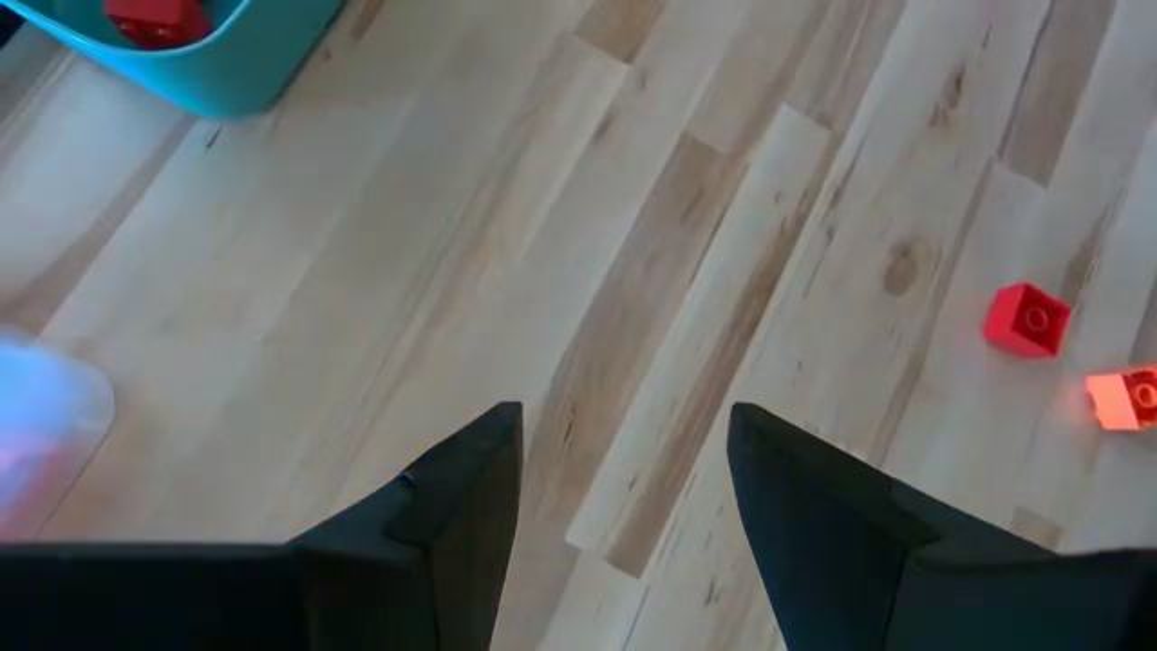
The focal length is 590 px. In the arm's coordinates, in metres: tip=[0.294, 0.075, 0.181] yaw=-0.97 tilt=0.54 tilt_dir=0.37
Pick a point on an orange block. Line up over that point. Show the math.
Orange block: at (1123, 391)
Spot straight below the gripper: (553, 435)
Error right in the image ~ 0.316 m
Error up in the image ~ 0.022 m
Image right, in the arm's axes = (cos(yaw), sin(yaw)) = (cos(-0.97), sin(-0.97)) = (0.565, -0.825)
Image up, in the arm's axes = (-sin(yaw), cos(yaw)) = (0.825, 0.565)
Move = error right * image right + error up * image up = 0.316 * (0.565, -0.825) + 0.022 * (0.825, 0.565) = (0.197, -0.248) m
Target = tip + move = (0.294, 0.075) + (0.197, -0.248) = (0.491, -0.173) m
Length of the move = sqrt(0.197**2 + (-0.248)**2) = 0.317 m
Lined up to begin with (within 0.02 m)? 0.317 >= 0.02, so no
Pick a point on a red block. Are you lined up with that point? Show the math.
Red block: at (1025, 322)
Spot straight below the gripper: (553, 435)
Error right in the image ~ 0.261 m
Error up in the image ~ 0.060 m
Image right, in the arm's axes = (cos(yaw), sin(yaw)) = (cos(-0.97), sin(-0.97)) = (0.565, -0.825)
Image up, in the arm's axes = (-sin(yaw), cos(yaw)) = (0.825, 0.565)
Move = error right * image right + error up * image up = 0.261 * (0.565, -0.825) + 0.060 * (0.825, 0.565) = (0.197, -0.181) m
Target = tip + move = (0.294, 0.075) + (0.197, -0.181) = (0.491, -0.106) m
Length of the move = sqrt(0.197**2 + (-0.181)**2) = 0.268 m
Lined up (within 0.02 m)? 0.268 >= 0.02, so no
